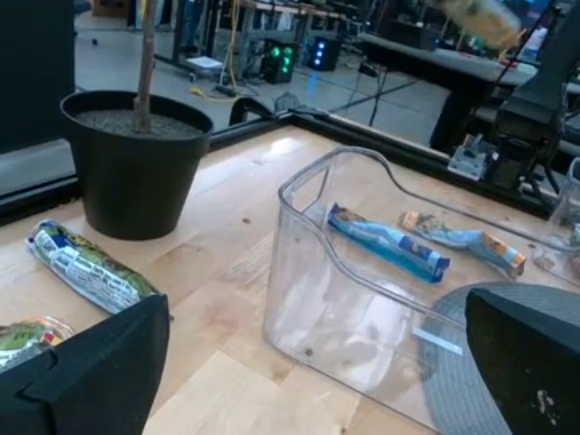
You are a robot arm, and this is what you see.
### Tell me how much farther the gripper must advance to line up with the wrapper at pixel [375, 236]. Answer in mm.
316

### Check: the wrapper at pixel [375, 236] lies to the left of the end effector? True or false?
false

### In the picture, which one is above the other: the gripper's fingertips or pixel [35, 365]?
the gripper's fingertips

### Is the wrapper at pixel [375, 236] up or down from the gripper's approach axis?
down

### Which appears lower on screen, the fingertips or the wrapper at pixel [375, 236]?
the fingertips

